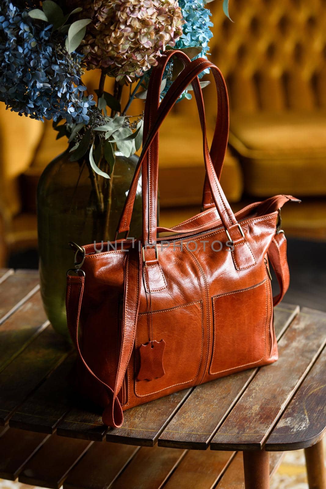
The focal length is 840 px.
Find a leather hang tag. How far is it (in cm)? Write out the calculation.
Pixel: (151, 360)
Endpoints: (147, 380), (155, 341)
Size in pixels = √((155 - 147)² + (380 - 341)²) = 40 px
True size ≈ 6.7 cm
Distance = focal length × true size / size in pixels = 840 × 6.7 / 40 = 140.7 cm
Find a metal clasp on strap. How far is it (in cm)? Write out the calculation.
Pixel: (75, 262)
Endpoints: (76, 243), (77, 275)
Size in pixels = √((77 - 76)² + (275 - 243)²) = 32 px
True size ≈ 5.2 cm
Distance = focal length × true size / size in pixels = 840 × 5.2 / 32 = 136.5 cm
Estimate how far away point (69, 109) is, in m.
1.36
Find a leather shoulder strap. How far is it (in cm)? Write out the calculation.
Pixel: (127, 331)
Endpoints: (111, 426), (127, 255)
Size in pixels = √((127 - 111)² + (426 - 255)²) = 172 px
True size ≈ 28.3 cm
Distance = focal length × true size / size in pixels = 840 × 28.3 / 172 = 138.2 cm
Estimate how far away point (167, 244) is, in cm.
146.1
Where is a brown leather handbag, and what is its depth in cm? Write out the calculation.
Pixel: (177, 280)
Endpoints: (116, 426), (219, 71)
Size in pixels = √((219 - 116)² + (426 - 71)²) = 370 px
True size ≈ 63.4 cm
Distance = focal length × true size / size in pixels = 840 × 63.4 / 370 = 143.9 cm
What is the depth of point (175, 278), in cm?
143.8
